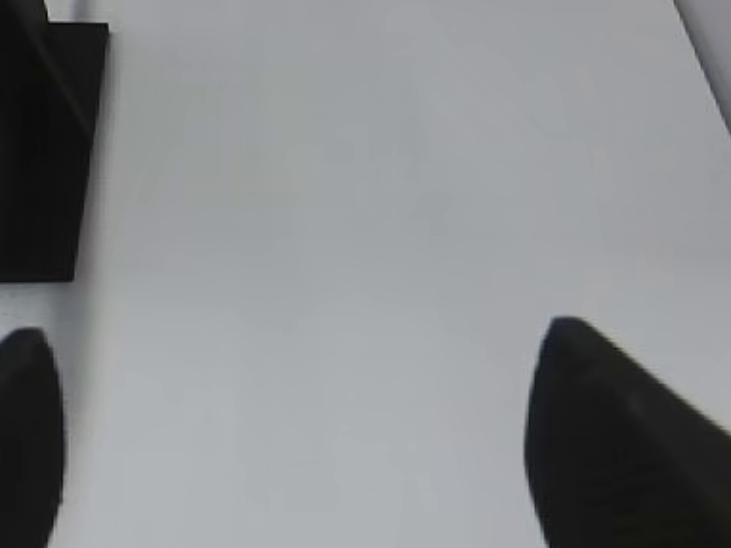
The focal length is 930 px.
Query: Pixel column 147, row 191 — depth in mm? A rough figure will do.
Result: 416 mm.
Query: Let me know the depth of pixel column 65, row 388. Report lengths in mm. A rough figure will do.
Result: 360 mm.
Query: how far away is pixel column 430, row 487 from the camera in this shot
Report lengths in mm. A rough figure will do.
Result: 353 mm.
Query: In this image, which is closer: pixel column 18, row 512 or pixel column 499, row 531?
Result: Pixel column 18, row 512.
